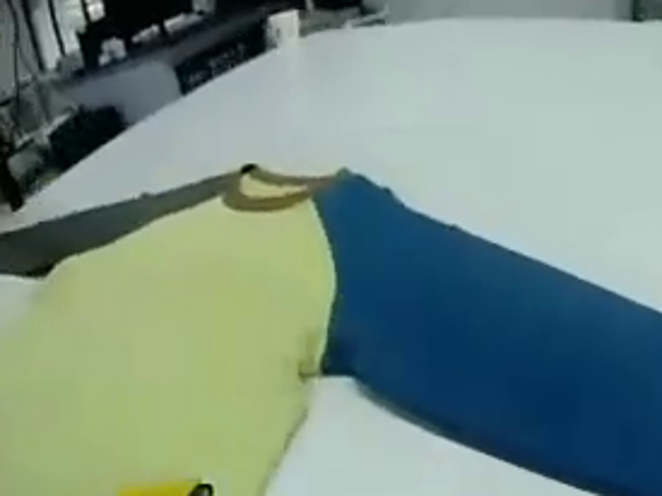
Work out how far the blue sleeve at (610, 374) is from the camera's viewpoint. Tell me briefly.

Somewhere near 21.0 cm.

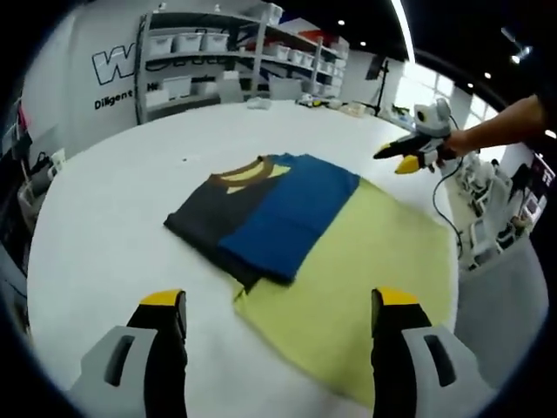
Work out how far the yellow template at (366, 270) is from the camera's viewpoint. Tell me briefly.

Somewhere near 20.4 cm.

